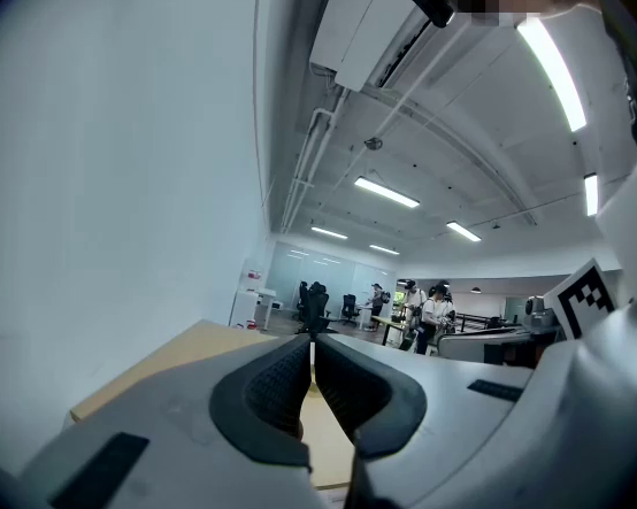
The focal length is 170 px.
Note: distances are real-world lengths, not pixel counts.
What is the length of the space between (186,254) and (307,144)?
5.799 ft

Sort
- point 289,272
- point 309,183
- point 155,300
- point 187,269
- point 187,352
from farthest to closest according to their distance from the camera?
point 289,272
point 309,183
point 187,269
point 187,352
point 155,300

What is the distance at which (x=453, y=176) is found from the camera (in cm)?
259.1

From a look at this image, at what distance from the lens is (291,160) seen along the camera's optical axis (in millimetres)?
3162

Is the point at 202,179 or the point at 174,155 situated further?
the point at 202,179

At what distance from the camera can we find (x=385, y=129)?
2096 millimetres

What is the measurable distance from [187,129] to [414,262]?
5847mm

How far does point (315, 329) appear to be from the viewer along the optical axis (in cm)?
255.2

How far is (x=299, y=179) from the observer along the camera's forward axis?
2.50m

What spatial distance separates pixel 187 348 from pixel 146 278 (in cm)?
39.9

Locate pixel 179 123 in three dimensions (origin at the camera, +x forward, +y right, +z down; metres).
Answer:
(0.328, -0.385, -0.373)

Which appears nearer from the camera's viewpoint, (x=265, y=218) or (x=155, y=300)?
(x=155, y=300)

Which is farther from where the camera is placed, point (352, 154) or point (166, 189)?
point (352, 154)

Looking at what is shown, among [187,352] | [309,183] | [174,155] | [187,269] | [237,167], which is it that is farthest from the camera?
[309,183]

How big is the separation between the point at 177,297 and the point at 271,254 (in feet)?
13.25

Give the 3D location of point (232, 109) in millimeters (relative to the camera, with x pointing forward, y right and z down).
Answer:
(583, -373, -654)

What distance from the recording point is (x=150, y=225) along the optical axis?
360 mm

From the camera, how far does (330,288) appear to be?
484.0 cm

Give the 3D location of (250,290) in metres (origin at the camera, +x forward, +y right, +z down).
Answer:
(2.132, -0.886, 0.471)

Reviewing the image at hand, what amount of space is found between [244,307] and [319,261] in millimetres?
2957

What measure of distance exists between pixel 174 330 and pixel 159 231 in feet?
1.64

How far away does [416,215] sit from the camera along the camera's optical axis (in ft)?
14.39

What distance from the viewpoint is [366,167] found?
3.11 metres
